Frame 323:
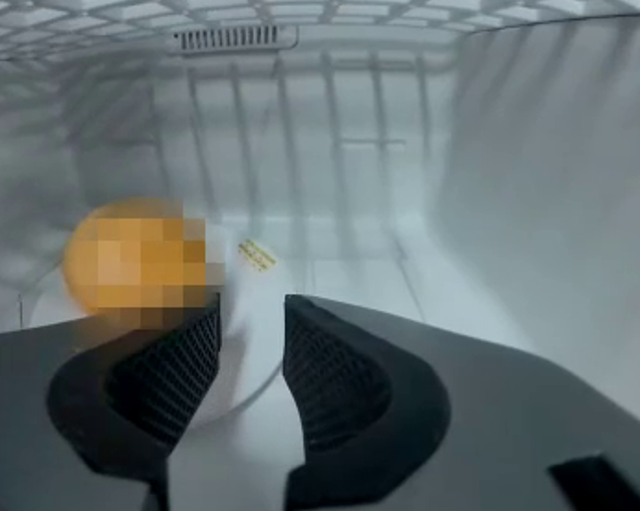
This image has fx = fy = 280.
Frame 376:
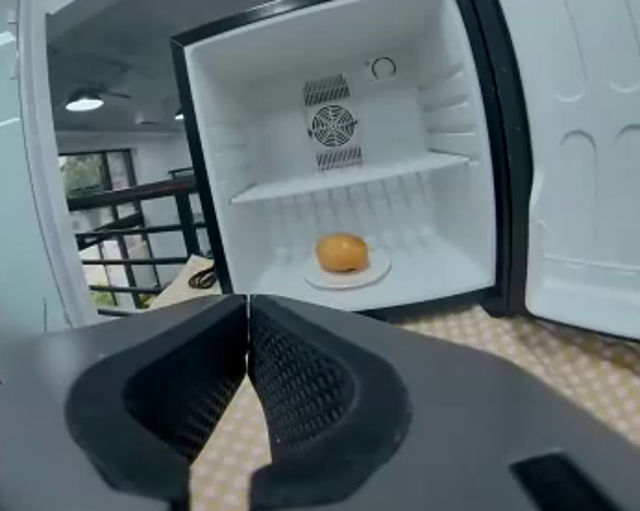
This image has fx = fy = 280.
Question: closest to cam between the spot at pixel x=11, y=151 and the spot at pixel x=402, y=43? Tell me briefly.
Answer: The spot at pixel x=402, y=43, I think.

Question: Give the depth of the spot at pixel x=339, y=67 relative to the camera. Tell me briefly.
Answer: Maybe 46.0 centimetres.

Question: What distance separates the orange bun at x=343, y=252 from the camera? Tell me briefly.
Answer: Roughly 46.7 centimetres.

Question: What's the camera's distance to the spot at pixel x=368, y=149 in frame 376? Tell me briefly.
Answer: About 52.5 centimetres from the camera.

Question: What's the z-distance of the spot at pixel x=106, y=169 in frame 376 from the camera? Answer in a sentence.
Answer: The camera is 315.9 centimetres from the spot at pixel x=106, y=169 in frame 376.

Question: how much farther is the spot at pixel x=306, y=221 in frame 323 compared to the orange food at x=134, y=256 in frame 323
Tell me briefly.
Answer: Around 13.9 centimetres, I think.

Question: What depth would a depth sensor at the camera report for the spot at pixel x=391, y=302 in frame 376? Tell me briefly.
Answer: Depth: 43.4 centimetres.

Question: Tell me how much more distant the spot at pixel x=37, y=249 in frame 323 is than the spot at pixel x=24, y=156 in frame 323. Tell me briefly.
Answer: Around 3.0 centimetres deeper.

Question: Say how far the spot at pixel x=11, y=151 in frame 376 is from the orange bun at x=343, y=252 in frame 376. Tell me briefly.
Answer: About 164.0 centimetres apart.

